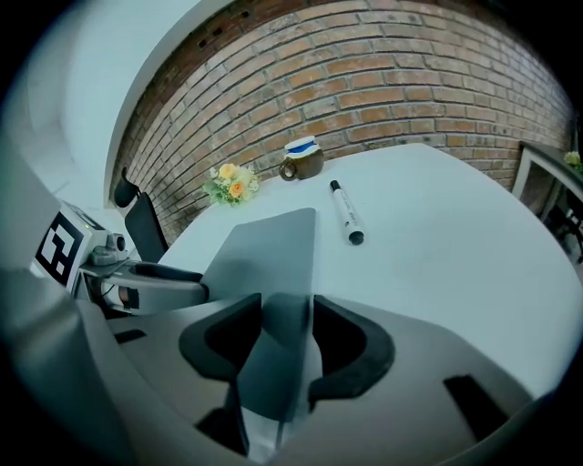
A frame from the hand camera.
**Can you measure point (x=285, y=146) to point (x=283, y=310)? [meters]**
0.341 meters

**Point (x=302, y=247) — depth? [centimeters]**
15.1 centimeters

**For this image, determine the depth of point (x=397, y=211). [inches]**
5.8 inches

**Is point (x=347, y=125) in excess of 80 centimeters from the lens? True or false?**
false

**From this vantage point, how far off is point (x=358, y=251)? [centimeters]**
13.1 centimeters

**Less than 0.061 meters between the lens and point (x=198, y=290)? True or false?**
false

